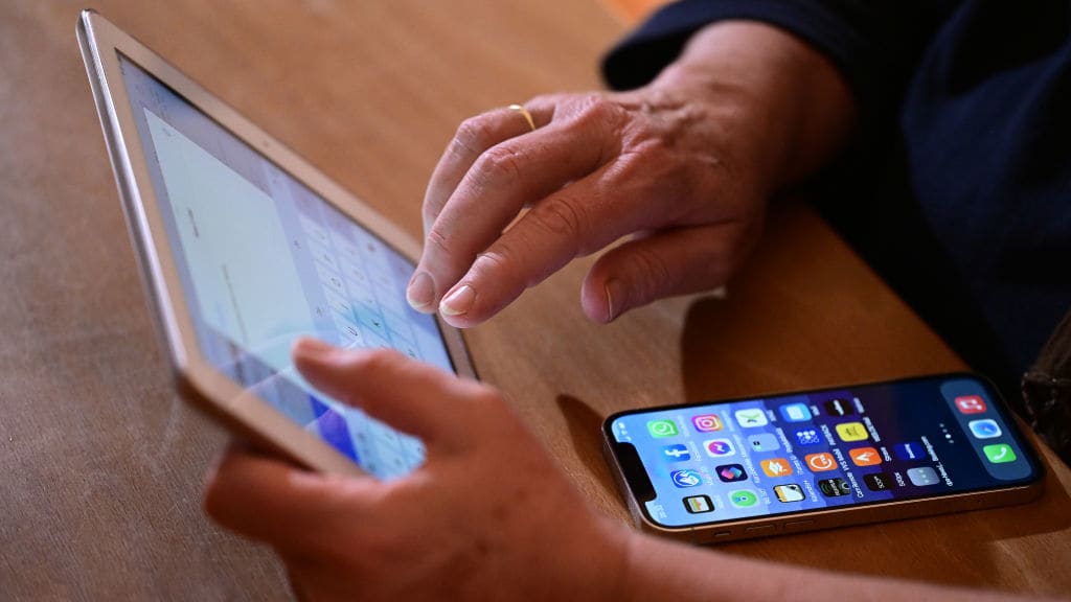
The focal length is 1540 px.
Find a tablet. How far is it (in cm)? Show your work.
Location: (254, 261)
Endpoints: (84, 14), (405, 473)
Apparent span = √((405 − 84)² + (473 − 14)²) = 560 px
Real span ≈ 18.1 cm
Distance = focal length × real span / apparent span = 1540 × 18.1 / 560 = 49.8 cm
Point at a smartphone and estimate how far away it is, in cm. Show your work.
Location: (821, 458)
Endpoints: (613, 470), (1027, 444)
Apparent span = √((1027 − 613)² + (470 − 444)²) = 415 px
Real span ≈ 14.5 cm
Distance = focal length × real span / apparent span = 1540 × 14.5 / 415 = 53.8 cm
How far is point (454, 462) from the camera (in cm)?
43.8
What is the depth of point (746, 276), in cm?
64.1
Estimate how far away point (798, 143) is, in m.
0.687
